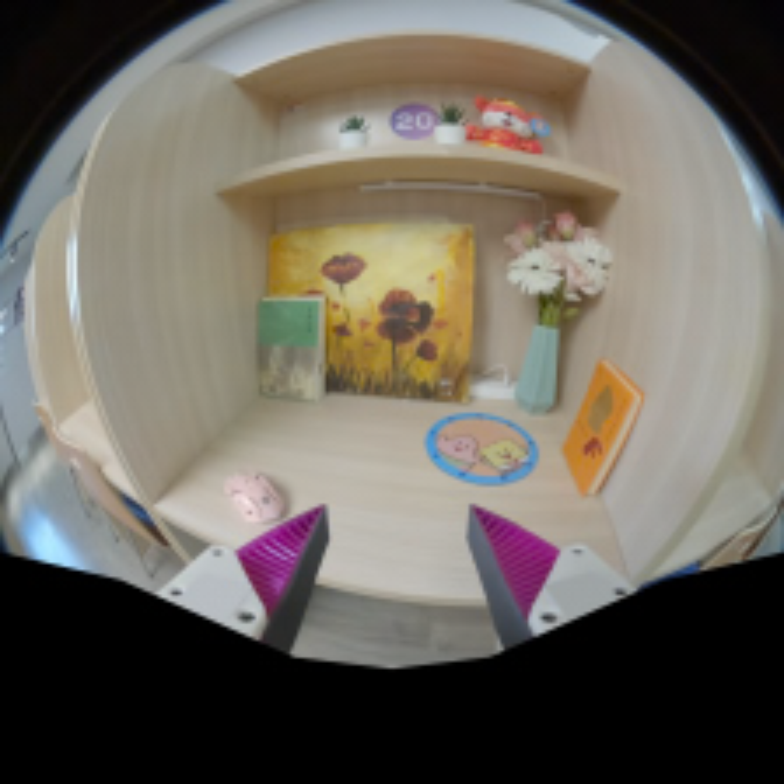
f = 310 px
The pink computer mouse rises 4.3 cm from the table.
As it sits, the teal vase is 18.9 cm tall.
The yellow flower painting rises 37.7 cm from the table.
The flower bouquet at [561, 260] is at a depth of 44.9 cm.
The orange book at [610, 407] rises 18.9 cm from the table.
